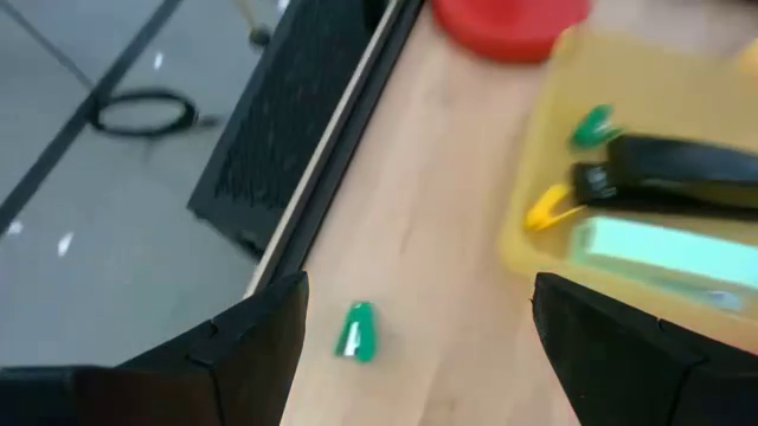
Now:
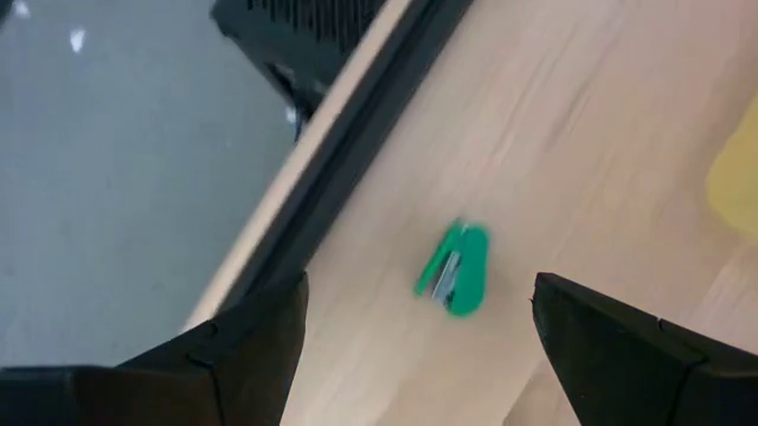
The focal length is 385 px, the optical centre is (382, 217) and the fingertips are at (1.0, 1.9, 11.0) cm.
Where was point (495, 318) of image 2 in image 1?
[388, 364]
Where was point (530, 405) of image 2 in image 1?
[431, 421]
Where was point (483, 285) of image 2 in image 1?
[376, 341]
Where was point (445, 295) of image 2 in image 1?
[352, 349]
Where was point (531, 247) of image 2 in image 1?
[403, 313]
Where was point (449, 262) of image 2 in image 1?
[352, 328]
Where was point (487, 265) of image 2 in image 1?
[376, 327]
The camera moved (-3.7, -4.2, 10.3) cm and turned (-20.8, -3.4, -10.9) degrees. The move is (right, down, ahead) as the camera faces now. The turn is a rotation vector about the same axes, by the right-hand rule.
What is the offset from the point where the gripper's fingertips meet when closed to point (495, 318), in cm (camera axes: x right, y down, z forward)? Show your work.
Same point in image 1: (388, 364)
Lens distortion: small
Corrected for the turn = (388, 364) rotated by (20.8, 3.4, 10.9) degrees = (397, 219)
Disparity in y = 219 - 318 = -99 px
Pixels from centre = 219 - 217 = 2 px
Depth = (focal length * move down - pixels from centre * move ahead) / disparity = (385 * (-4.2) - 2 * 10.3) / (-99) = (-1617 - 20.6) / (-99) = -1637.6 / (-99) = 16.5 cm
Right of the camera = (x - centre x) * depth / focal length = (495 - 382) * 16.5 / 385 = 4.8 cm
Down from the camera = (y - centre y) * depth / focal length = (318 - 217) * 16.5 / 385 = 4.3 cm
From the fingertips = (right, down, depth) - fingertips = (4.8, 4.3, 16.5) - (1.0, 1.9, 11.0) = (3.8, 2.4, 5.5) cm
Between the fingers? no
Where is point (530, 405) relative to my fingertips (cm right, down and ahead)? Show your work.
Same point in image 1: (431, 421)
Lens distortion: small
Corrected for the turn = (431, 421) rotated by (20.8, 3.4, 10.9) degrees = (425, 273)
Disparity in y = 273 - 405 = -132 px
Pixels from centre = 273 - 217 = 56 px
Depth = (focal length * move down - pixels from centre * move ahead) / disparity = (385 * (-4.2) - 56 * 10.3) / (-132) = (-1617 - 576.8) / (-132) = -2193.8 / (-132) = 16.6 cm
Right of the camera ≈ 6.5 cm
Down from the camera ≈ 8.3 cm
From the fingertips = (right, down, depth) - fingertips = (6.5, 8.3, 16.6) - (1.0, 1.9, 11.0) = (5.5, 6.4, 5.6) cm
Between the fingers? no
